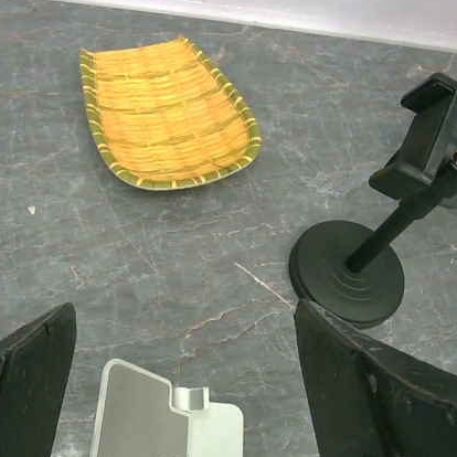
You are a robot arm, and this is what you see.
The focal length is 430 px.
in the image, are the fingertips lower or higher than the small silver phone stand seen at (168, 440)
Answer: higher
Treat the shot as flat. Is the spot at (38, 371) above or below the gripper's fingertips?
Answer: below
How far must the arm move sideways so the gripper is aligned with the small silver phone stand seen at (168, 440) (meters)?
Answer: 0.012 metres left
